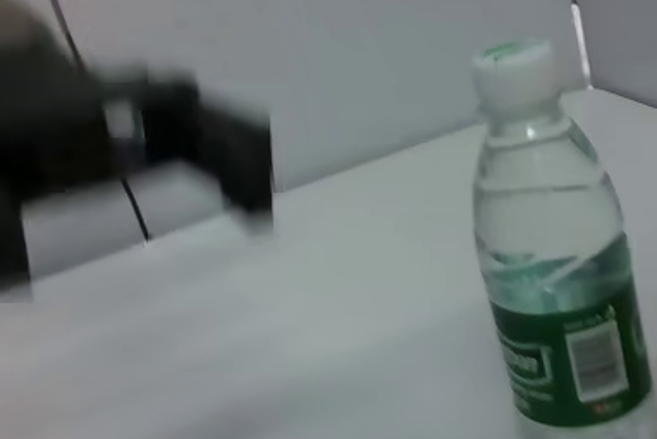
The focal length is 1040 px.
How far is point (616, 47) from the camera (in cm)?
85.7
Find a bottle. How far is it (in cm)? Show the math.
Pixel: (551, 224)
Edges: (484, 274), (627, 245)
Size in pixels = √((627 - 484)² + (274 - 245)²) = 146 px
True size ≈ 5.7 cm
Distance = focal length × true size / size in pixels = 1040 × 5.7 / 146 = 40.6 cm
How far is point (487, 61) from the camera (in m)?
0.384
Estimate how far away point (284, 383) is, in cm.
57.5
